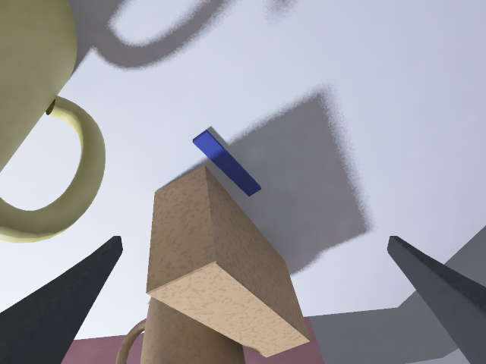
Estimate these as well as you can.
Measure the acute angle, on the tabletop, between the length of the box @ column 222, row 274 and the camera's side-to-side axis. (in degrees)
Roughly 62 deg.
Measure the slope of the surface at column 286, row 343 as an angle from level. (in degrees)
Roughly 0 deg.
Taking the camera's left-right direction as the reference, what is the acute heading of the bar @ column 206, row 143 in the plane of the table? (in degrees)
Roughly 56 deg.
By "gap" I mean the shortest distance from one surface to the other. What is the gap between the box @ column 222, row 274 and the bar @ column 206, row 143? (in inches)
Roughly 0.3 inches.
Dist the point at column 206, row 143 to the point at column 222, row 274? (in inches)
Roughly 3.2 inches.
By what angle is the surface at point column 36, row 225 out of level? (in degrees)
Roughly 63 deg.
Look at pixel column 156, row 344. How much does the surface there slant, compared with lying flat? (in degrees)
Roughly 88 deg.
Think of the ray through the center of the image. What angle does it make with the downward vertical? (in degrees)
Roughly 42 deg.
